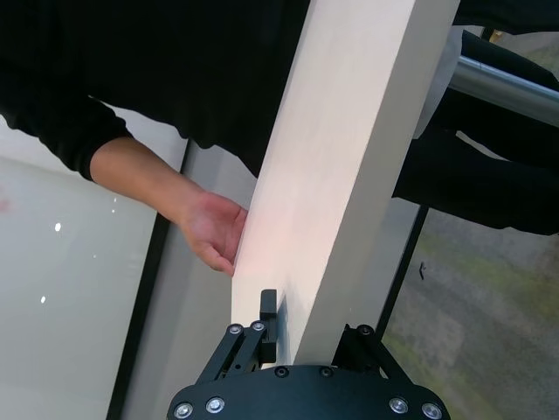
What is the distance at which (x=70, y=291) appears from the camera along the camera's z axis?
1291mm

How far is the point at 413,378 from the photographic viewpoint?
125.2cm

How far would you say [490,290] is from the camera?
3.388ft

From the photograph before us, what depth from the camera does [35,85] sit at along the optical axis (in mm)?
490

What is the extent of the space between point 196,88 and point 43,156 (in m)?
0.98

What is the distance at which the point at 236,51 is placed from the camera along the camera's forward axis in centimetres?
46.9

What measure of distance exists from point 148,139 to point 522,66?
1071 millimetres

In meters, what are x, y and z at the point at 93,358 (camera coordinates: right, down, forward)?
(-0.726, 0.577, 1.357)

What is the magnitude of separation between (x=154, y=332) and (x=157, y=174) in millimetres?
1060

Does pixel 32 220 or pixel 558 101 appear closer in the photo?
pixel 558 101

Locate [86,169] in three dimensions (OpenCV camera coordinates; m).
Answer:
(-0.294, -0.069, 0.529)

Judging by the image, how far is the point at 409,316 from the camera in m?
1.37

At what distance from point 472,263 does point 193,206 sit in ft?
3.34

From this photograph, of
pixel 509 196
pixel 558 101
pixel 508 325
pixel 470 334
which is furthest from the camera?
pixel 470 334

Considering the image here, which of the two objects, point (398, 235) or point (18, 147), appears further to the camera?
point (398, 235)

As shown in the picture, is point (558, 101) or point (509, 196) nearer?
point (558, 101)

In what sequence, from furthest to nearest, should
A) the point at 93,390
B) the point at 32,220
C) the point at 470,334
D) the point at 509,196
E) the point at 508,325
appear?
the point at 93,390
the point at 32,220
the point at 470,334
the point at 508,325
the point at 509,196

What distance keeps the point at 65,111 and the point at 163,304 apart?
99.3cm

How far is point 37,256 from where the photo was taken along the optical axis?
1247 mm

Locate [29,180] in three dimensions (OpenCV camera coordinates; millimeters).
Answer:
(-865, -116, 1193)

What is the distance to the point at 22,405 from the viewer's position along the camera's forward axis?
1.35 metres

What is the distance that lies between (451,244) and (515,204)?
595 millimetres

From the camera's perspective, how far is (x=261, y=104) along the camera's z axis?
52.3 cm
